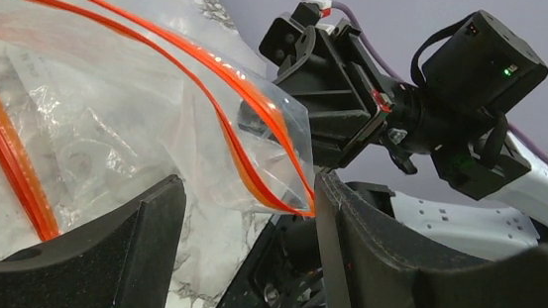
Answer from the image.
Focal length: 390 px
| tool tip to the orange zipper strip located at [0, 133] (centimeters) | 20.4 |
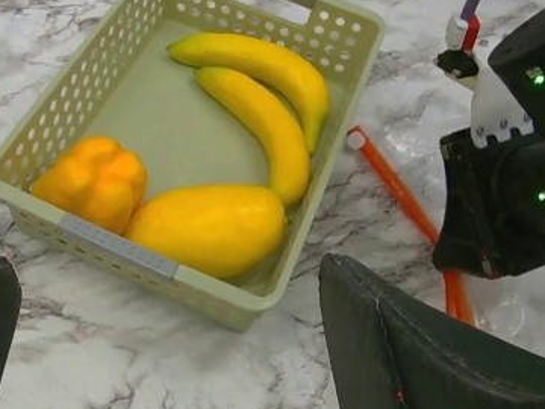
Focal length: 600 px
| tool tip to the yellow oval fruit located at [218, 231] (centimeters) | 25.7 |
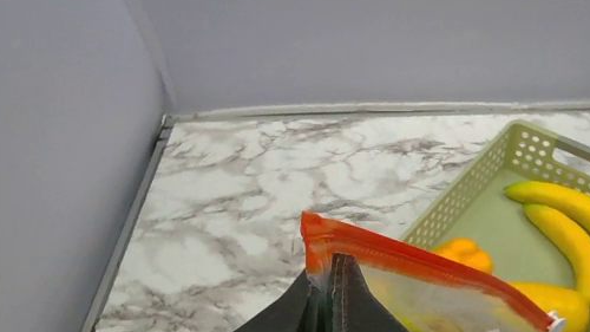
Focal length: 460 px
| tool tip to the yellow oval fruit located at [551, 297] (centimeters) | 37.6 |
